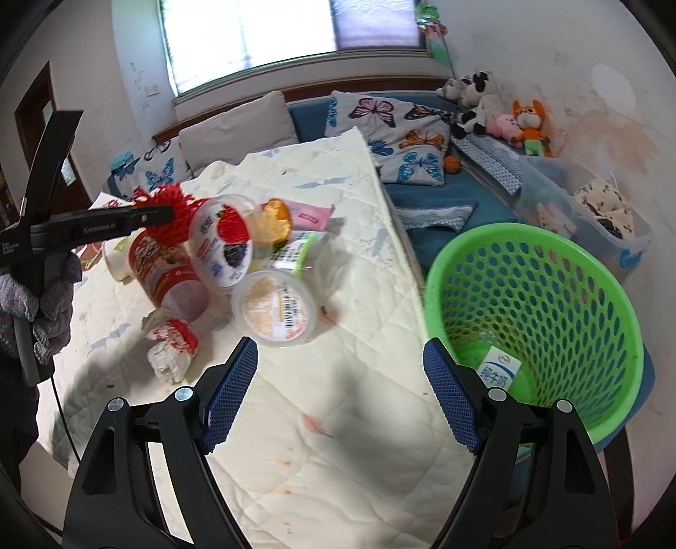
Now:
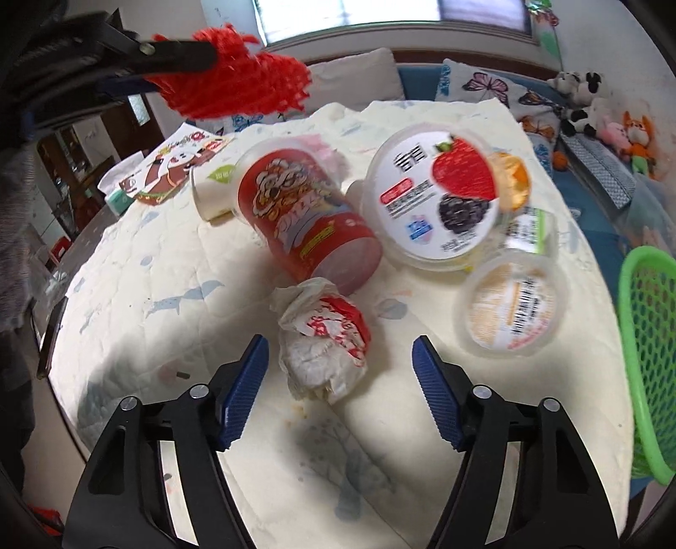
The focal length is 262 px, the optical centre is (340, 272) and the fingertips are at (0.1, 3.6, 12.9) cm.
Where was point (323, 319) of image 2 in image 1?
[159, 329]
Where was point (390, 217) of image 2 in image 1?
[203, 264]
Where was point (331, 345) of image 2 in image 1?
[166, 344]
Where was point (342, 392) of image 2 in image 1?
[177, 371]
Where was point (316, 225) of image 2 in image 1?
[160, 278]
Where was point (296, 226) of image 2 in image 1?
[152, 280]
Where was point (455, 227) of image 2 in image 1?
[233, 264]
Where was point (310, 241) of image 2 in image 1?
[158, 288]
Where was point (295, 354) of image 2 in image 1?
[150, 351]
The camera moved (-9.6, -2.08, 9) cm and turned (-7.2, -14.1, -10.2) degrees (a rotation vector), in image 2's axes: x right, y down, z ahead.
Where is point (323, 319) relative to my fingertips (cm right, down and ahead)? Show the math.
Match in image 1: (159, 329)
Lens distortion: too large to triangulate
Depth ≈ 11.7 cm
Right of the camera = (x − centre x) × depth ÷ focal length = (323 − 340) × 11.7 ÷ 262 = -0.8 cm
Down from the camera = (y − centre y) × depth ÷ focal length = (319 − 272) × 11.7 ÷ 262 = 2.1 cm
Offset = (right, down, depth) − fingertips = (-0.8, 2.1, 11.7) − (0.1, 3.6, 12.9) = (-0.9, -1.5, -1.2) cm
If I closed now, would that point be between the fingertips? maybe
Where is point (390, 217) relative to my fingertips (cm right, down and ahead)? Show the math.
Match in image 1: (203, 264)
Lens distortion: too large to triangulate
Depth ≈ 15.3 cm
Right of the camera = (x − centre x) × depth ÷ focal length = (390 − 340) × 15.3 ÷ 262 = 2.9 cm
Down from the camera = (y − centre y) × depth ÷ focal length = (217 − 272) × 15.3 ÷ 262 = -3.2 cm
Offset = (right, down, depth) − fingertips = (2.9, -3.2, 15.3) − (0.1, 3.6, 12.9) = (2.8, -6.8, 2.4) cm
If I closed now, would that point be between the fingertips? no
